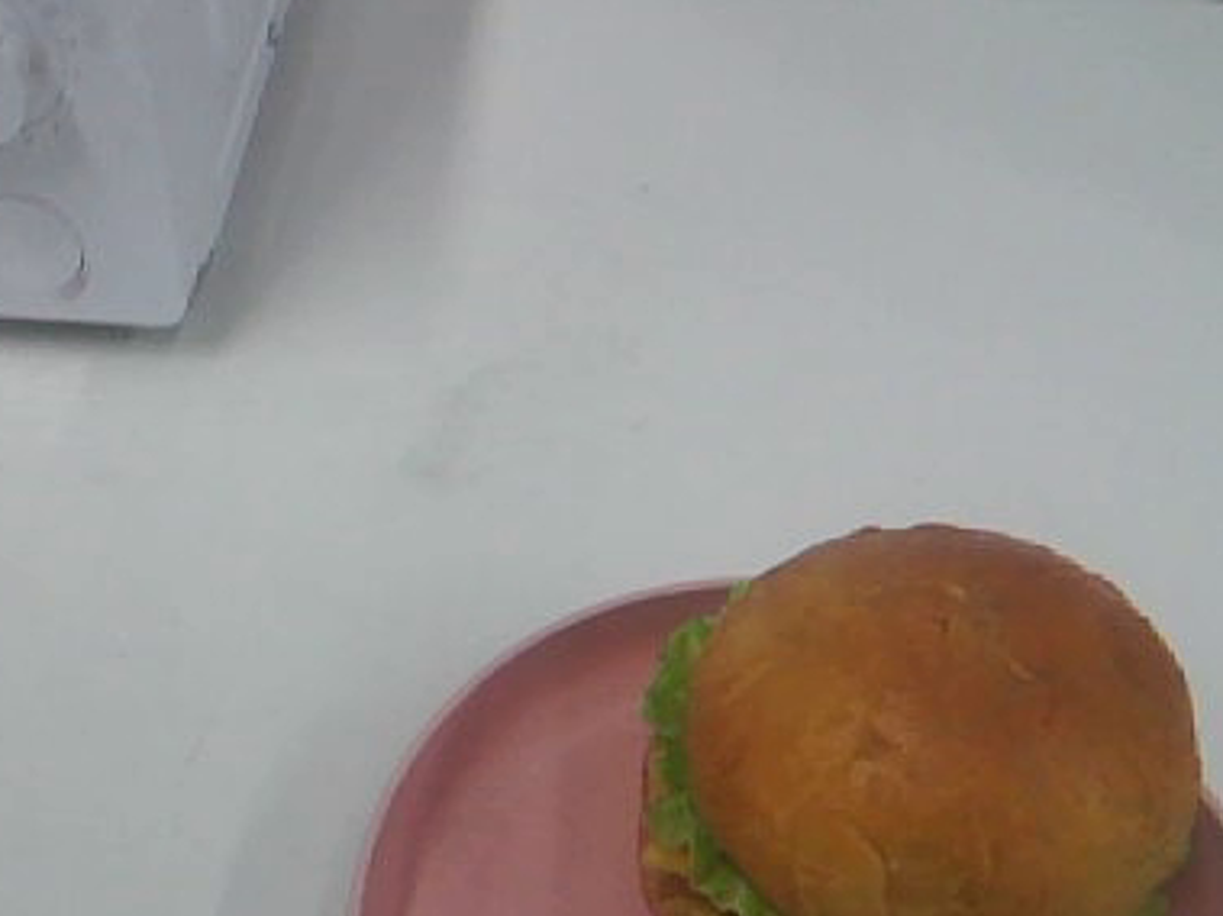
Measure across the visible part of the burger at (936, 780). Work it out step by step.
Physical size ≈ 11.0 cm
Edge pixels: (646, 785), (1200, 777)
Size in the image = sqrt((1200 - 646)^2 + (785 - 777)^2) = 554 px
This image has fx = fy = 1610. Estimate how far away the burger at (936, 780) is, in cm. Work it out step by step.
Distance = focal length * physical size / size in the image = 1610 * 11.0 / 554 = 32.0 cm
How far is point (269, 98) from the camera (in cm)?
63.0
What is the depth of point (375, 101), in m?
0.629
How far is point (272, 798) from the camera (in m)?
0.425
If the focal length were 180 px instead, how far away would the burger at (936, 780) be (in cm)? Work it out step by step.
Distance = focal length * physical size / size in the image = 180 * 11.0 / 554 = 3.6 cm
